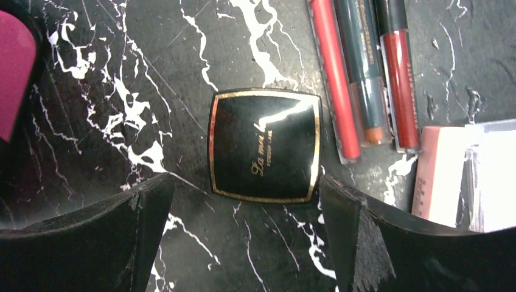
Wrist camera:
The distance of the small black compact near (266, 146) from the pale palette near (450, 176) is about 9.6 cm.
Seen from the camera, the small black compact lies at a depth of 15.0 cm.
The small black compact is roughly 6.5 cm across.
